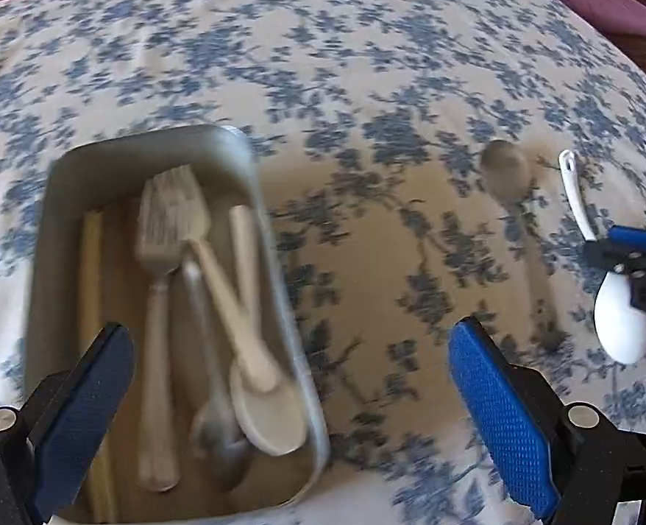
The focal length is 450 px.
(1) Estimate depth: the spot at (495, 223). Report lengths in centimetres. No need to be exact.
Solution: 30 cm
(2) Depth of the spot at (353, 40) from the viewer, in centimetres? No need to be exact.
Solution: 42 cm
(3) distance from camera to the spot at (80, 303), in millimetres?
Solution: 234 mm
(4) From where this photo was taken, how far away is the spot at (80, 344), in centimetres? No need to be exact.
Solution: 22 cm
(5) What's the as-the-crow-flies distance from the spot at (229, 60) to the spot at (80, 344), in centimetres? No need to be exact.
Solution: 29 cm
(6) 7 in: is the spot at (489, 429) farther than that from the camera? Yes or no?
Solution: no
